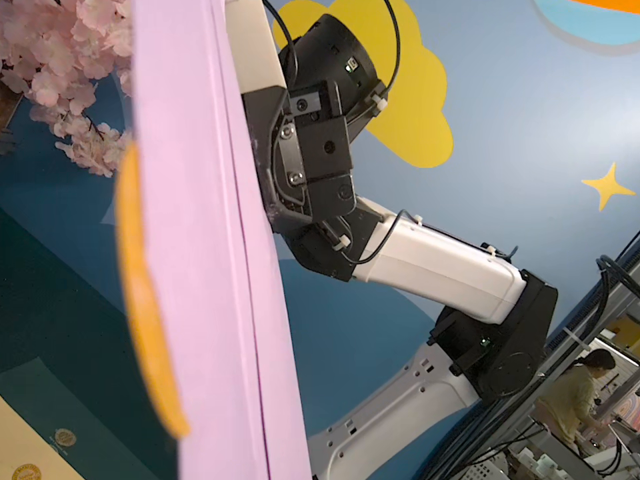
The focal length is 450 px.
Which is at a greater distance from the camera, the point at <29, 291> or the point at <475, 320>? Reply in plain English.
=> The point at <29, 291> is the farther one.
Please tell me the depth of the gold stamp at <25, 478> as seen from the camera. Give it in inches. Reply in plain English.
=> Roughly 16.0 inches.
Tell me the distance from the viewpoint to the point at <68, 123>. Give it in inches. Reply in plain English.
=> 24.0 inches.
